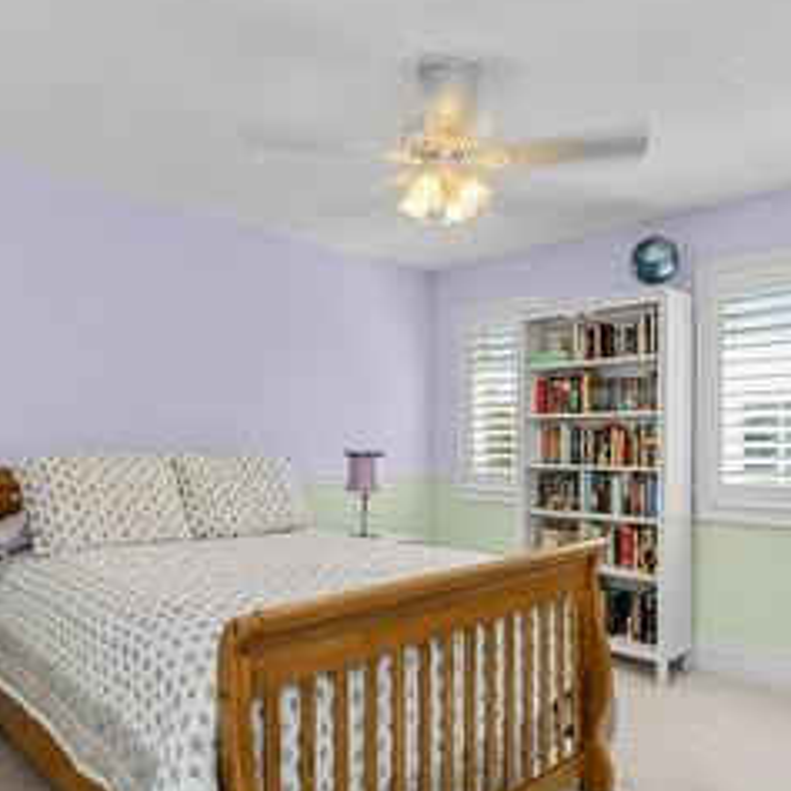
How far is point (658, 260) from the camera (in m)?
4.109
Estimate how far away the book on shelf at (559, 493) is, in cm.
466.4
